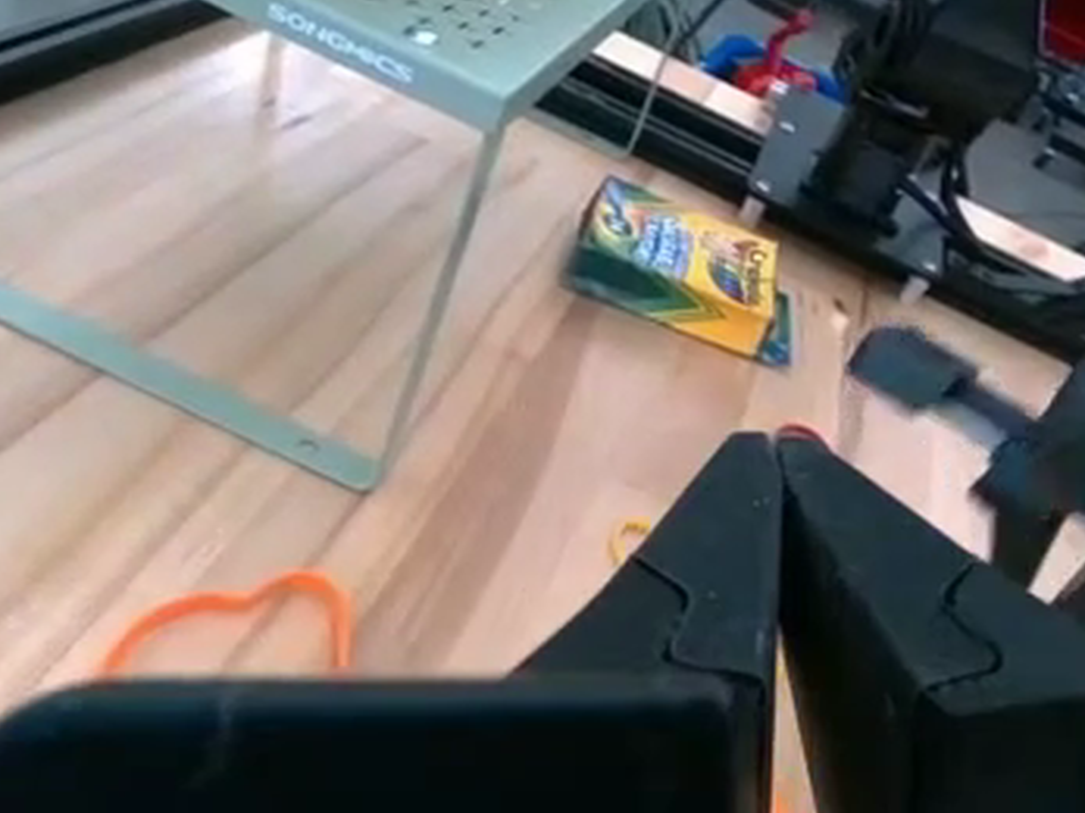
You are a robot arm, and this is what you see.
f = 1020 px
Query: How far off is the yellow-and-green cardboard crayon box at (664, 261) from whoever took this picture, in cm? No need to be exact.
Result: I'd say 48 cm.
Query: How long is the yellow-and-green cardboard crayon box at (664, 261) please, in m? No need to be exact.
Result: Roughly 0.11 m at its longest.
